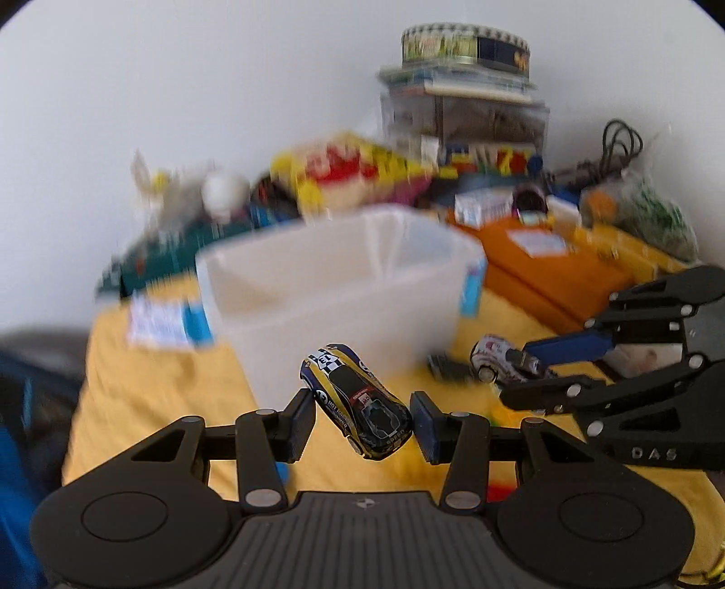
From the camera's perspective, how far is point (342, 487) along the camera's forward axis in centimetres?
26.6

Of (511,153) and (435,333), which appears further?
(511,153)

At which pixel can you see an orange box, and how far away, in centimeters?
(553, 277), 39.4 centimeters

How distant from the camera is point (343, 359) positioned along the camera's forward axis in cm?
15.2

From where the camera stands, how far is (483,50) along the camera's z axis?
39.1 cm

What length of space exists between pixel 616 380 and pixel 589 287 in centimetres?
12.9

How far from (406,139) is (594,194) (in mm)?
372

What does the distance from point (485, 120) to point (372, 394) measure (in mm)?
637

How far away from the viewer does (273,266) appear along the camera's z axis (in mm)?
390

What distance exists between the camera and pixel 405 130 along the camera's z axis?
1.937ft

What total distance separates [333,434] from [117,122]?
2.256ft

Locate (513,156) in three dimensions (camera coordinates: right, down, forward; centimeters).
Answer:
(29.9, -33.0, 56.5)

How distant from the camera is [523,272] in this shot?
44.2cm

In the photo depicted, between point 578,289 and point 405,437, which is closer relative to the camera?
point 405,437

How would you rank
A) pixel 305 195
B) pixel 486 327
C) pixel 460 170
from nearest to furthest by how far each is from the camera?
pixel 486 327, pixel 305 195, pixel 460 170

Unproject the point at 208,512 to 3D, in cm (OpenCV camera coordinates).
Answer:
(-3.0, 3.7, 5.4)

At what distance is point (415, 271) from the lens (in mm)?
282

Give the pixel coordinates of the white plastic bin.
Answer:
[335, 290]

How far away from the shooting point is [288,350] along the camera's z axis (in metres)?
0.270
